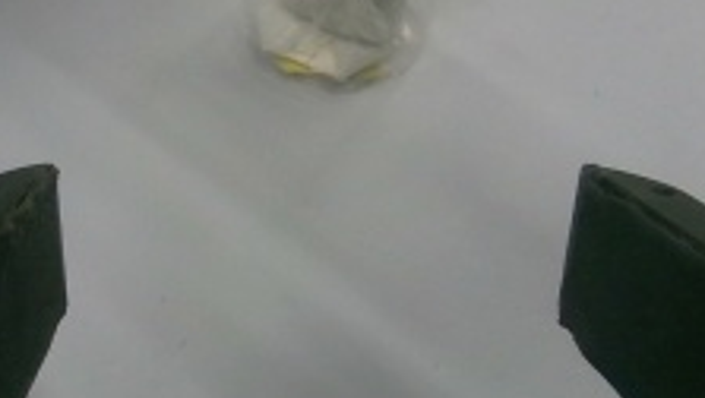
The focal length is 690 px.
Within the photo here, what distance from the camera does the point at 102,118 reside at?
6.33 inches

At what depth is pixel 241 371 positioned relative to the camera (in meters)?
0.137

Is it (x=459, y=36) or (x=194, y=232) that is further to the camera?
(x=459, y=36)

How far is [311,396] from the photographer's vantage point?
13.8 cm

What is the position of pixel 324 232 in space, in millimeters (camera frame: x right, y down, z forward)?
(-7, 7, 156)

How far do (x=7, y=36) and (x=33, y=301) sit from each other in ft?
0.384

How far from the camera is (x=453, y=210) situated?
165 mm

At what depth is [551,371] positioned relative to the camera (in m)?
0.150

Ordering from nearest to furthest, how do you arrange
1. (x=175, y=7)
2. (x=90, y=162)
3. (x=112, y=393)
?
(x=112, y=393) < (x=90, y=162) < (x=175, y=7)

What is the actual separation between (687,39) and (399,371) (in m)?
0.135

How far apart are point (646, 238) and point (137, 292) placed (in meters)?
0.098

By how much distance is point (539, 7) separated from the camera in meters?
0.207

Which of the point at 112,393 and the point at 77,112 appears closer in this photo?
the point at 112,393

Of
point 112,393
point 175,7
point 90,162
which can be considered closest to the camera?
point 112,393

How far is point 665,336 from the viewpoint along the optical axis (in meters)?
0.083

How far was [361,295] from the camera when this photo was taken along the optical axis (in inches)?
5.92

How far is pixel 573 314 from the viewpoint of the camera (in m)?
0.097

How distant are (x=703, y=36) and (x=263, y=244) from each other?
0.476 feet

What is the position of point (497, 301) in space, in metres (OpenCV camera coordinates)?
(0.030, 0.022, 0.155)

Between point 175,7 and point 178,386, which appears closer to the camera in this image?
point 178,386

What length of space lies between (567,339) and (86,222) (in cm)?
10.6

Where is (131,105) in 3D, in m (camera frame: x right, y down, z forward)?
(-0.055, -0.023, 0.164)
